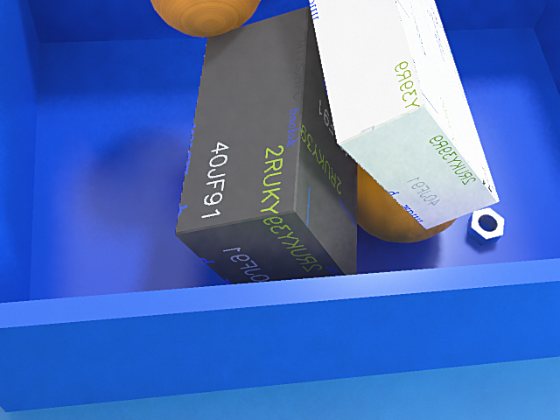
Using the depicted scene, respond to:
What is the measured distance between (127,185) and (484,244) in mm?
224

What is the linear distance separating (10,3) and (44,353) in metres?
0.210

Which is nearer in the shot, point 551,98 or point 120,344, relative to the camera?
point 120,344

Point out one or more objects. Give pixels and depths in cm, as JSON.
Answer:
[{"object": "box", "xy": [268, 160], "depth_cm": 33.0}]

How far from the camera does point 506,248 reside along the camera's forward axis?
1.491ft

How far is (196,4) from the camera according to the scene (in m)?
0.367

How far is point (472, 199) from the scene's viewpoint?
13.80 inches

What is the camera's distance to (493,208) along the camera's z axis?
1.536 ft

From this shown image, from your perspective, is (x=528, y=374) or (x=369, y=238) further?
(x=369, y=238)

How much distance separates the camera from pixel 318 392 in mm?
402

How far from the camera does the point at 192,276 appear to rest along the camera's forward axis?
425 millimetres

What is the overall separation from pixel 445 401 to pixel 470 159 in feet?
0.496

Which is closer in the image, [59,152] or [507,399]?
[507,399]

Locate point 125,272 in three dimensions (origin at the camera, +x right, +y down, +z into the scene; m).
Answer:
(-0.089, 0.036, 0.423)

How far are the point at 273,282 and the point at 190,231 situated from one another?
0.051 meters

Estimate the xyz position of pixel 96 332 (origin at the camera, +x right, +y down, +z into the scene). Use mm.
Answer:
(-75, 50, 298)

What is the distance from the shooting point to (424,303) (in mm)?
317

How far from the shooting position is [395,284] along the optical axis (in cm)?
30.6
